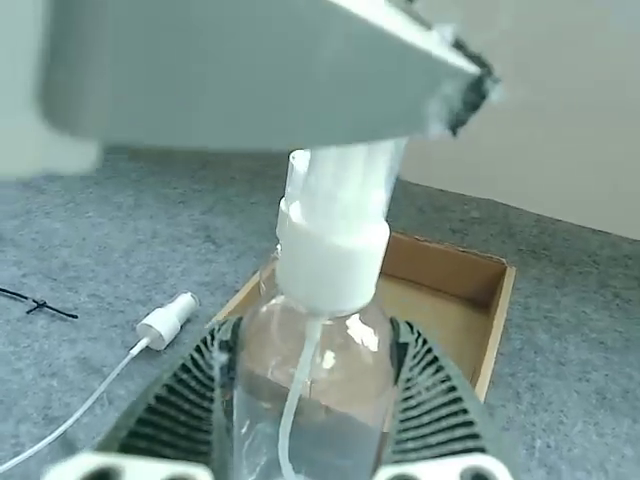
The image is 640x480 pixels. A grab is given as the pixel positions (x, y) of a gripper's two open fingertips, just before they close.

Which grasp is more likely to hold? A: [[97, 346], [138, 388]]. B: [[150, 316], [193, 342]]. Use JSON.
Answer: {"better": "B", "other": "misses"}

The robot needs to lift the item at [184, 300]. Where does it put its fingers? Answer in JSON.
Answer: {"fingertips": [[141, 315], [196, 349]]}

